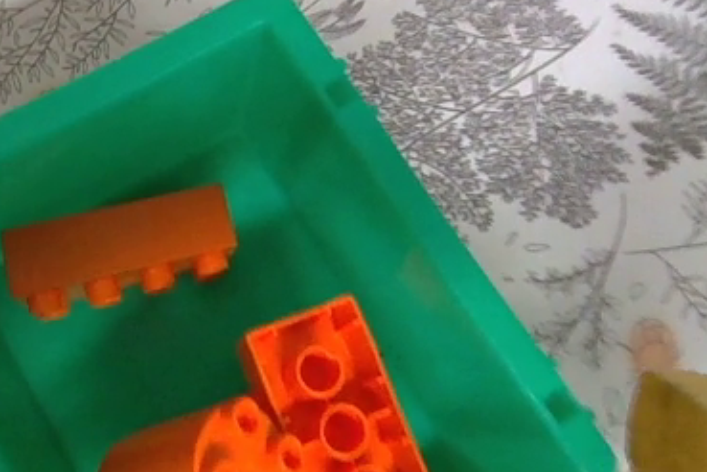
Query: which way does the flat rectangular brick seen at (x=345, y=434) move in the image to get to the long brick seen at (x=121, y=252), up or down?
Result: up
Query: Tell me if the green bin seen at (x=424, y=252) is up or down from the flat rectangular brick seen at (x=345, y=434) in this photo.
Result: up
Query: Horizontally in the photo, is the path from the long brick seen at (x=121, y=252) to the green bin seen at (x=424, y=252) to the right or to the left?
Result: right
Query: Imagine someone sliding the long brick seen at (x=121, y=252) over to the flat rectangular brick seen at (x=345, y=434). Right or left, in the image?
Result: right
